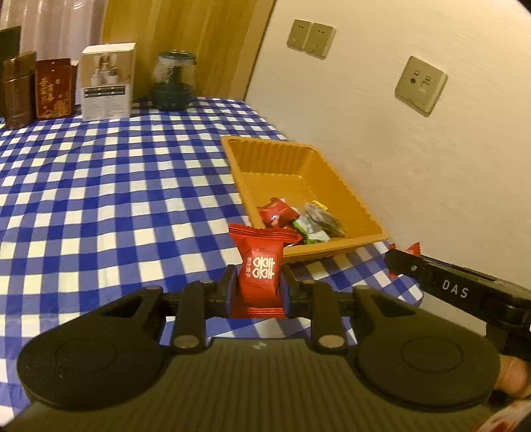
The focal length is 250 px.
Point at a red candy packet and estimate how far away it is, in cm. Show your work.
Position in the image: (261, 248)
Endpoints: (264, 228), (264, 317)
Apparent span = 317 - 228 = 89 px
Physical span ≈ 5.6 cm
Depth = focal length × physical span / apparent span = 250 × 5.6 / 89 = 15.7 cm
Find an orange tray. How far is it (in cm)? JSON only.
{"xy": [266, 168], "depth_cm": 49.9}
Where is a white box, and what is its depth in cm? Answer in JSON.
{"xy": [108, 66], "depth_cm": 42.8}
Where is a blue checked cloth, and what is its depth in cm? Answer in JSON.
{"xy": [109, 207], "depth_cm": 32.8}
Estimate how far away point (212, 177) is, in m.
0.453
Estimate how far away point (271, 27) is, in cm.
64.7
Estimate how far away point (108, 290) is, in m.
0.237
